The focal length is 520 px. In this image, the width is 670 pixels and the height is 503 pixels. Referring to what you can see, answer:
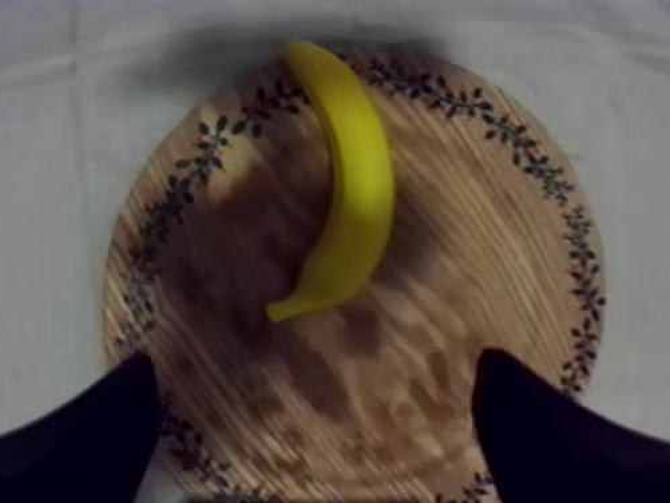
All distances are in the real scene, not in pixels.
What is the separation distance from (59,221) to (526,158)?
0.902ft

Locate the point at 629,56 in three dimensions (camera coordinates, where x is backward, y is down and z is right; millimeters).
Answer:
(-312, -140, 211)

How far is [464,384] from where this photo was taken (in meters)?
0.30

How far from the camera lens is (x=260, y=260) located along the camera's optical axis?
28.3 cm

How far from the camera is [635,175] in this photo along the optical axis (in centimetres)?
31.8

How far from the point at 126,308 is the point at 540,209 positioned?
248 millimetres

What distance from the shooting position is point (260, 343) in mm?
285

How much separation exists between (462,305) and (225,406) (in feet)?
0.49

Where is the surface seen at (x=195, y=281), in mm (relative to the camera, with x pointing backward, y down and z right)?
(-274, 16, -75)

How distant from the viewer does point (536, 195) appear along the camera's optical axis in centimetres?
29.9

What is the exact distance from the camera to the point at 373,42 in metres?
0.28

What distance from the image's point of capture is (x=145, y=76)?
266 mm

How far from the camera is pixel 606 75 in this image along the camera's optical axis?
1.017 feet

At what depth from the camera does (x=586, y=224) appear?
0.992ft

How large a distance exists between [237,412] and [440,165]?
0.604 feet

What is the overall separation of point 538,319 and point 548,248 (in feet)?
0.15

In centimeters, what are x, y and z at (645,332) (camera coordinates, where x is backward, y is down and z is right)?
(-32.8, 5.9, 22.6)

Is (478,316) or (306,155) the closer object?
(306,155)

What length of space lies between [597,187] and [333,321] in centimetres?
19.5

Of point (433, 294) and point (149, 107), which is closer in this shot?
point (149, 107)
